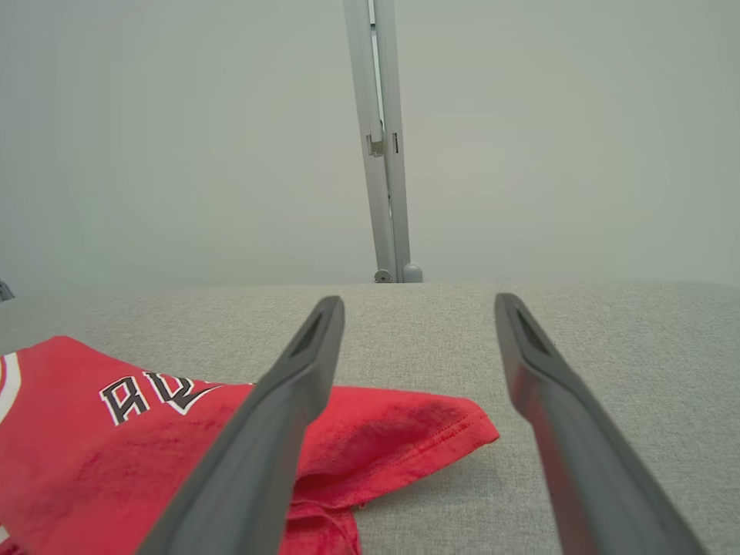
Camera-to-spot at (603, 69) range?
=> roughly 55.4 centimetres
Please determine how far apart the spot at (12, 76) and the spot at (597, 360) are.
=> roughly 106.9 centimetres
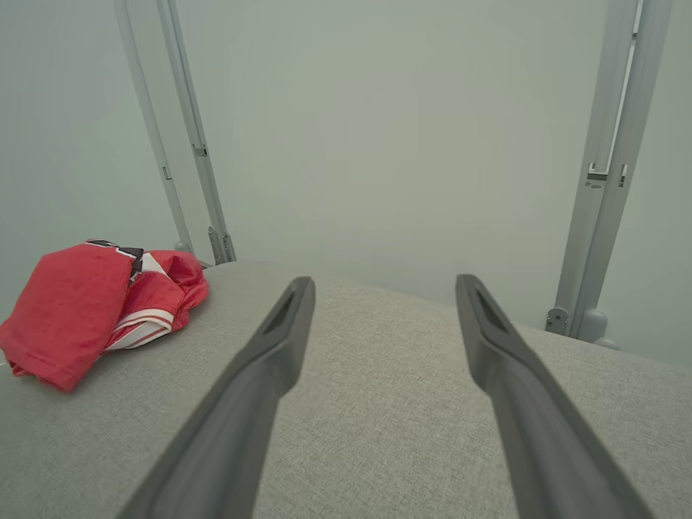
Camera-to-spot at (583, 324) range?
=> roughly 61.4 centimetres
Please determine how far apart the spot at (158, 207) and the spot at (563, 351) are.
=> roughly 102.3 centimetres
